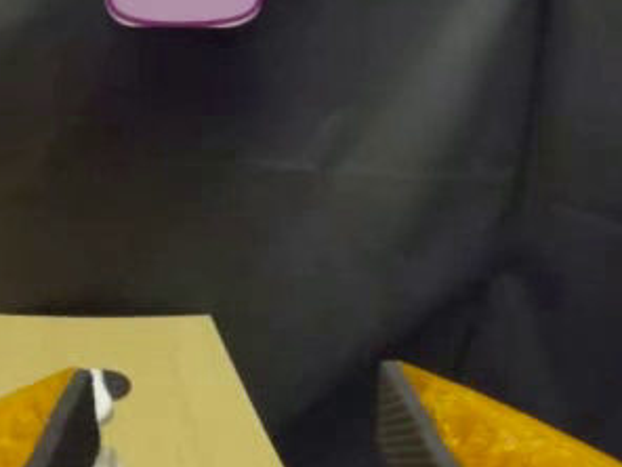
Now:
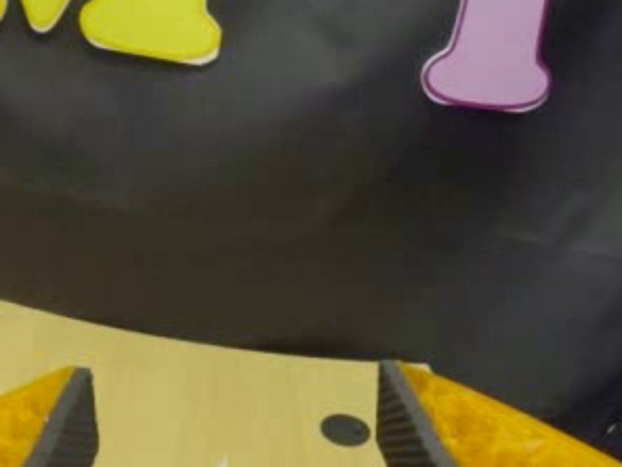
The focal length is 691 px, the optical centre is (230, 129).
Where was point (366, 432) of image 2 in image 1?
[137, 380]
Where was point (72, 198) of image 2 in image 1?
out of view
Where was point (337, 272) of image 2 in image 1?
[91, 220]
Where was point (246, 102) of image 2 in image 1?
out of view
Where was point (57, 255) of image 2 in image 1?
out of view
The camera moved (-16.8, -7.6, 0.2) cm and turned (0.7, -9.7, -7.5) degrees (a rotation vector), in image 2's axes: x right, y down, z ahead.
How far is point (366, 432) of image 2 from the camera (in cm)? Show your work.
In image 1: (137, 380)
Lens distortion: too large to triangulate
Depth ≈ 67.0 cm
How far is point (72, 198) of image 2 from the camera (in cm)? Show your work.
In image 1: out of view, so can't triangulate
Depth ≈ 79.3 cm
